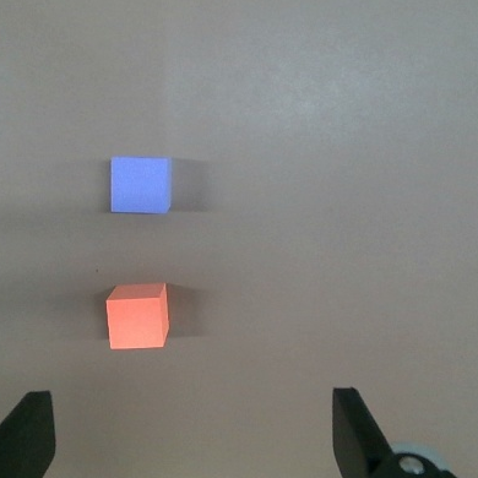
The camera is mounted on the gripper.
**Suppose a hand presses on the camera-view right side of the sky-blue block at x=141, y=183 and shoves it sideways; will the sky-blue block at x=141, y=183 go toward the gripper or away from the gripper?**
Away from the gripper.

**Viewed upside down, would the orange block at x=139, y=324 look lower in the photo than the sky-blue block at x=141, y=183?**
No.

